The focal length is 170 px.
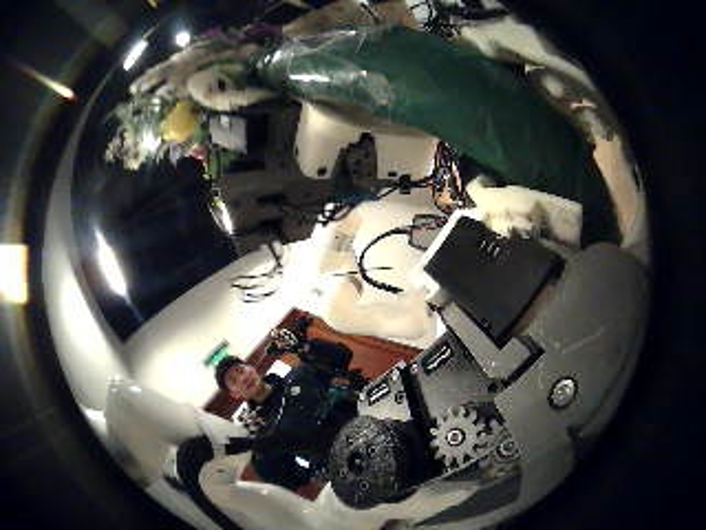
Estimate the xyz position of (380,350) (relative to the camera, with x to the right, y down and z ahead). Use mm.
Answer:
(302, 837, 1440)

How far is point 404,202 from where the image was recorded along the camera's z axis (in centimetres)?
235.3

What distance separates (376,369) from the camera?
1.317m

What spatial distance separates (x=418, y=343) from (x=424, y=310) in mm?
1396

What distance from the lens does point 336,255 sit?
0.446m

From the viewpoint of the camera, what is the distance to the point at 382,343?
1474 millimetres

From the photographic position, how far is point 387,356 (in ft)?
4.569

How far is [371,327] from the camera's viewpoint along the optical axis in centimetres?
42.1

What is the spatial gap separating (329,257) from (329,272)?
0.051 m

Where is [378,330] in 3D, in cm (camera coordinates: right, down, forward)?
(7.9, 18.4, 41.9)

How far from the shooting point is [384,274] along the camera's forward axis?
1.990m

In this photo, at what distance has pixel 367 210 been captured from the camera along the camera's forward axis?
235.2 cm

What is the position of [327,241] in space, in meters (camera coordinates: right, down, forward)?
(-0.053, -0.049, 0.427)

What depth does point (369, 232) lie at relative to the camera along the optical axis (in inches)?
86.68

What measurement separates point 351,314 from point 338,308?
0.128 ft
